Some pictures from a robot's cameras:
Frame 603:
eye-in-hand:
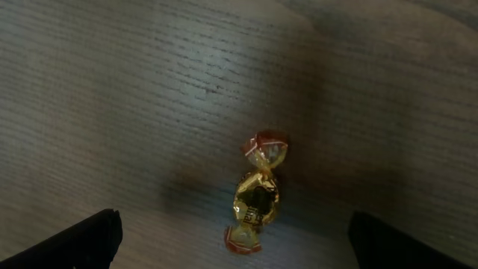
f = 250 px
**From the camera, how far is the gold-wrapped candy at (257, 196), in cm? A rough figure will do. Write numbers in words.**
eleven centimetres

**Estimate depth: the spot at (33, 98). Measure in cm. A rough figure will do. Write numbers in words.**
twelve centimetres

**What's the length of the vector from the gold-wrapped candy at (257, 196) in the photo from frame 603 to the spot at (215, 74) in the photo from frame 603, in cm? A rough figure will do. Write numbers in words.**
six centimetres

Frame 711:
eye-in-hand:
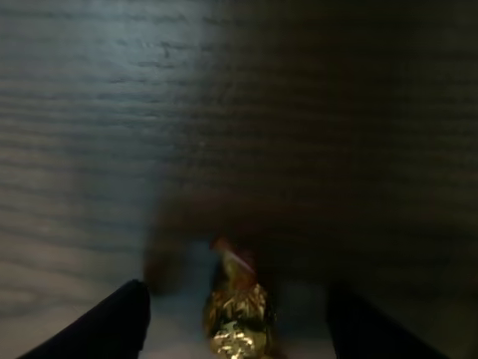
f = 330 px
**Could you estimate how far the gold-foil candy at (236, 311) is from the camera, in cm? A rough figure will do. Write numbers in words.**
nine centimetres

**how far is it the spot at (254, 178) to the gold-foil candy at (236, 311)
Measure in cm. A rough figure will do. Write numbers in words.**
four centimetres

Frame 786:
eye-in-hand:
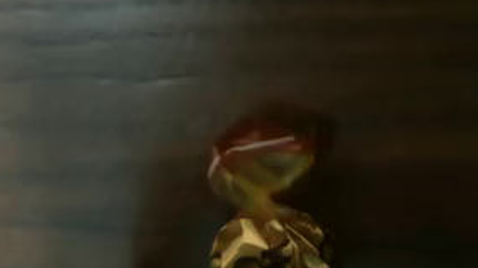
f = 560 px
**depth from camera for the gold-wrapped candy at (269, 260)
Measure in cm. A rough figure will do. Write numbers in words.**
nine centimetres

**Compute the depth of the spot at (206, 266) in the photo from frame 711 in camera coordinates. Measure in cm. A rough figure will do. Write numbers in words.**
ten centimetres

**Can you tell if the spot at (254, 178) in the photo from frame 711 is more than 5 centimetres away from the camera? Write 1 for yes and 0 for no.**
1

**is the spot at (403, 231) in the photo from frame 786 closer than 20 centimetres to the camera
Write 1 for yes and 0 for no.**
1

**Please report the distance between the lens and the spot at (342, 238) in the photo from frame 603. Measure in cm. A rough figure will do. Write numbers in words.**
eleven centimetres

